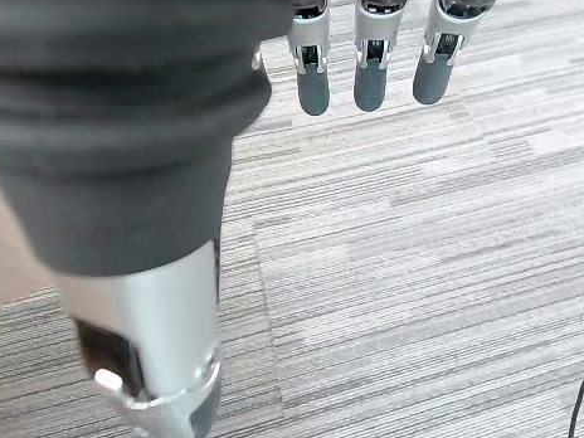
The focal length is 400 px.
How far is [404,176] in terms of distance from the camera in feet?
2.12

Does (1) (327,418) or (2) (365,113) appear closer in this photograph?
(1) (327,418)

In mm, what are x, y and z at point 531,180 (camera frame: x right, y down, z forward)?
(387, -62, 642)

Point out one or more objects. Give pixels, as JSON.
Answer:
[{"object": "grey carpet", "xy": [476, 273]}]

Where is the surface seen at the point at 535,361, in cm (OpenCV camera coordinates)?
(31.1, 18.3, 51.1)

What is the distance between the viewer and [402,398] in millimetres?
491

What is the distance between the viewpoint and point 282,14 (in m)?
0.06

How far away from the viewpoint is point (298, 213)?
0.62 metres

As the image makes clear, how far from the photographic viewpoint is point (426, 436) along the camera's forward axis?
1.548 ft

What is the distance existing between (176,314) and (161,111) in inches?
1.25

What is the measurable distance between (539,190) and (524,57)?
31.1 cm

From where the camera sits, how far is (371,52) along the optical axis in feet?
0.53

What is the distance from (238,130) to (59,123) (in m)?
0.02

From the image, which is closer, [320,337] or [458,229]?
[320,337]

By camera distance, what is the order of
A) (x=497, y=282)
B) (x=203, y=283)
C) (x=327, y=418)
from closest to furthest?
(x=203, y=283) < (x=327, y=418) < (x=497, y=282)

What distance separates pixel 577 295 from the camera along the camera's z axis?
551mm

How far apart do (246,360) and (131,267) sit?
1.605 feet

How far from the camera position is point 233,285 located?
1.845 ft
